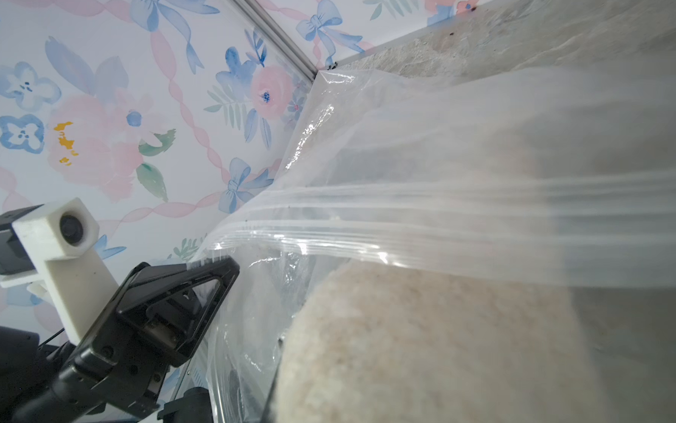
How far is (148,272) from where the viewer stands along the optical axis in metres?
0.187

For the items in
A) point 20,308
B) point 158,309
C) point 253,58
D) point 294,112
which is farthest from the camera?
point 294,112

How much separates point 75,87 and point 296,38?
508mm

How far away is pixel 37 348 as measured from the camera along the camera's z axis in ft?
0.536

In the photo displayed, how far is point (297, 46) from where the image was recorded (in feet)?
2.366

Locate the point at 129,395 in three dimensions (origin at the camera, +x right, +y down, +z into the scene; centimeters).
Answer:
(-14.0, 11.6, 15.5)

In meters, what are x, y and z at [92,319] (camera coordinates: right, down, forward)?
(-0.170, 0.070, 0.158)

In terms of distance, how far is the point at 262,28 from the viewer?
67.6 centimetres

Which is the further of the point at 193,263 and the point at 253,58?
the point at 253,58

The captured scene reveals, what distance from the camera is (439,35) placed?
1.647 ft

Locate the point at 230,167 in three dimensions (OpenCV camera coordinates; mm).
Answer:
(-294, -109, 663)

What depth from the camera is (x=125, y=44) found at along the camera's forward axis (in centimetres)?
47.6

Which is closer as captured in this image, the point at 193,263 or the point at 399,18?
the point at 193,263

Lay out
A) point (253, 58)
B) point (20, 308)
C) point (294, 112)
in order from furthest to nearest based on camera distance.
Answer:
1. point (294, 112)
2. point (253, 58)
3. point (20, 308)

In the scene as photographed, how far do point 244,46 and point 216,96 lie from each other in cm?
15.1

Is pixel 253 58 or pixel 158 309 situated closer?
pixel 158 309

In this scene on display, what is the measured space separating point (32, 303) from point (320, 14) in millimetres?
840

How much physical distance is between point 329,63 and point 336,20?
135 millimetres

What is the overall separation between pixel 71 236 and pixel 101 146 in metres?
0.457

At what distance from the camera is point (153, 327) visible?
0.169 metres

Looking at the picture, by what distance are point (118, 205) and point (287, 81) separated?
538 mm

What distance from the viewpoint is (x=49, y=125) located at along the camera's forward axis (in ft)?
1.338

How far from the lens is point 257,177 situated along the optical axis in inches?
28.58
